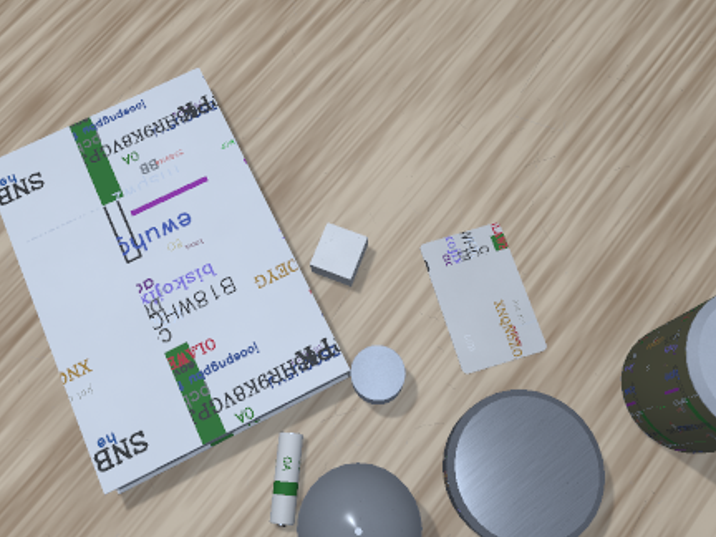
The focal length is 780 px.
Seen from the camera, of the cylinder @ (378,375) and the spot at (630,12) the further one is the spot at (630,12).
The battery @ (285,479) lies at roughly 17.8 in from the camera.
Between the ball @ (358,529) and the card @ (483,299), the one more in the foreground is the ball.
